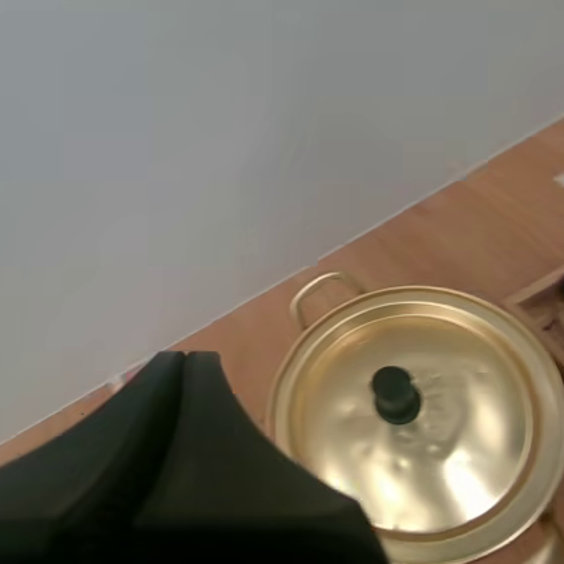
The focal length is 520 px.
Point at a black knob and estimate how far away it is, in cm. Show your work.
Pixel: (397, 397)
Edges: (381, 368), (408, 422)
Size in the image = √((408 - 381)² + (422 - 368)²) = 60 px
Real size ≈ 3.4 cm
Depth = focal length × real size / size in the image = 520 × 3.4 / 60 = 29.5 cm
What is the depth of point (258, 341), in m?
0.474
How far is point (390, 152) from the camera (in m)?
0.457
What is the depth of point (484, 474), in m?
0.267
